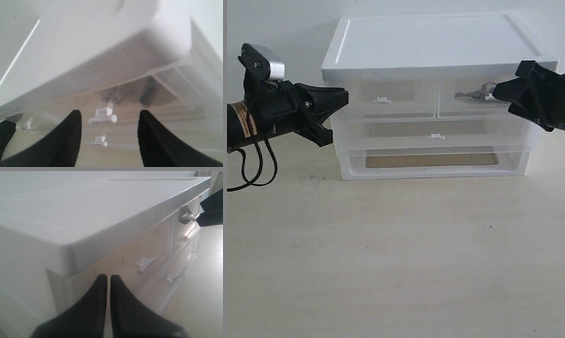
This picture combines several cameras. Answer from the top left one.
pixel (93, 62) distance from pixel (140, 51) (centimetres)	2.2
distance pixel (53, 134) to pixel (88, 85) (centimetres)	2.9
est. distance pixel (115, 52) to pixel (171, 55) (centimetres)	2.0
camera range to pixel (88, 85) (centimetres)	9.3
closest between pixel (58, 134) and pixel (171, 55)	pixel (171, 55)
pixel (53, 134) observed depth (centimetres)	8.4
lens-to-pixel (140, 51) distance (centimetres)	6.3
depth reading for pixel (115, 52) (centimetres)	6.6
